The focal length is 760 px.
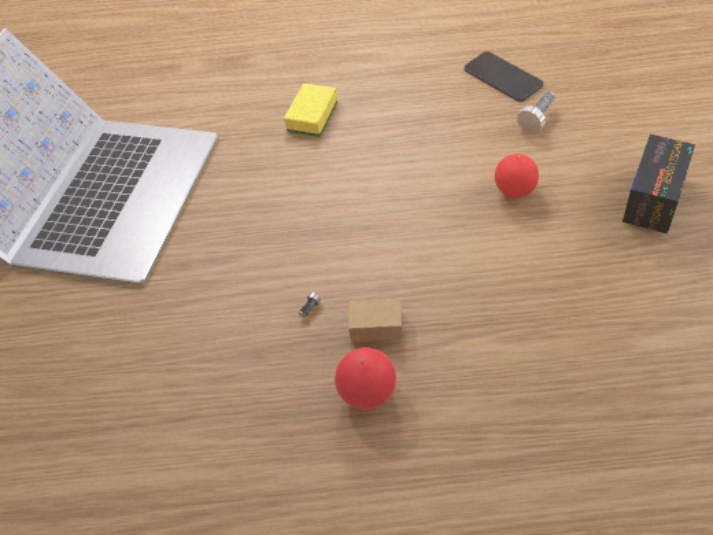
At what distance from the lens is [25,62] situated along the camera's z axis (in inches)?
51.60

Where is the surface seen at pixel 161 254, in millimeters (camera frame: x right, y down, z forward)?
(-301, -19, 1213)

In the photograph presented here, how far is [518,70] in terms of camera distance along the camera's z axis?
1.390 m

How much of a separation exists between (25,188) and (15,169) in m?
0.032

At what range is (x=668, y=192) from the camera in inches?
42.79

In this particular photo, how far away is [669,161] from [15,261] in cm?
101.2

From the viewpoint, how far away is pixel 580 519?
882mm

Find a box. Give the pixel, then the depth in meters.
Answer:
[375,320], 1.051 meters

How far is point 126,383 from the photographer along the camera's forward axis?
3.520ft

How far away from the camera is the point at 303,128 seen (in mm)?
1338

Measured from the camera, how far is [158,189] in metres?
1.285

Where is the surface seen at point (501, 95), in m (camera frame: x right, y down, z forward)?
(0.261, -0.309, 1.366)

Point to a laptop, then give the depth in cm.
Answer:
(48, 172), 130.3 cm

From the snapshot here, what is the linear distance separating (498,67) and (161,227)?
26.22 inches

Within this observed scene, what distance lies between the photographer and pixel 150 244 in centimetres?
121.2

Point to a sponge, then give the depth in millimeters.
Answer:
[310,110], 1341 millimeters
